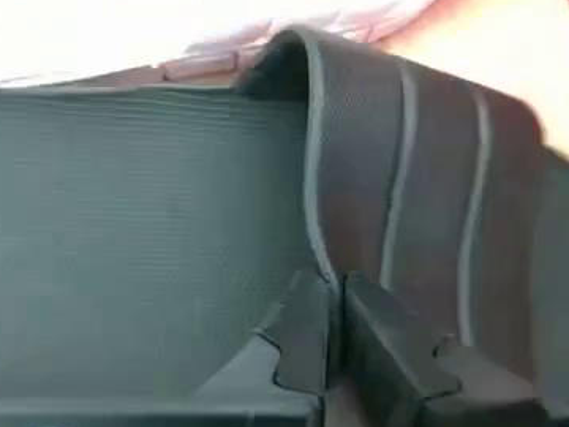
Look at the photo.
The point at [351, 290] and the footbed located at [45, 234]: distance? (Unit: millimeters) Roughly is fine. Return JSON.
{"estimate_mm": 109}
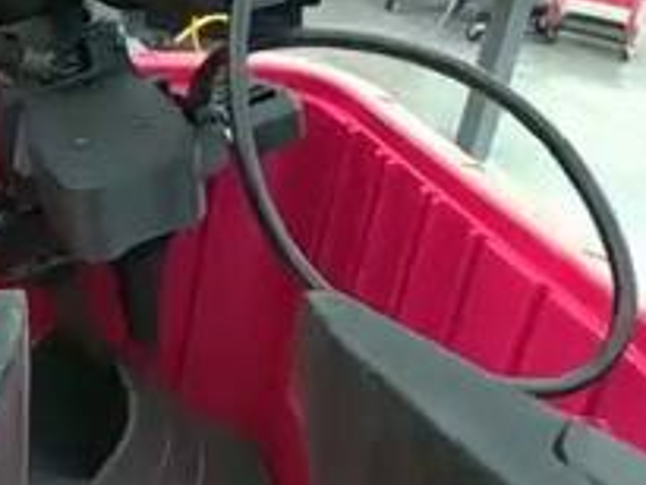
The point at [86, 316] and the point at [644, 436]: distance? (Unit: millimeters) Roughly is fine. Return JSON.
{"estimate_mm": 211}
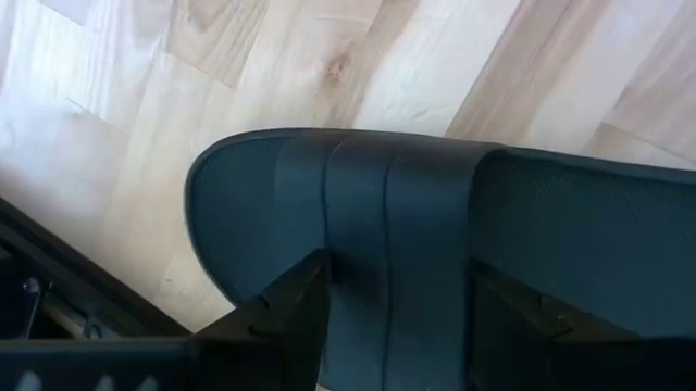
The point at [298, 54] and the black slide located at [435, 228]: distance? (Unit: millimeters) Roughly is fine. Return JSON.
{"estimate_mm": 100}
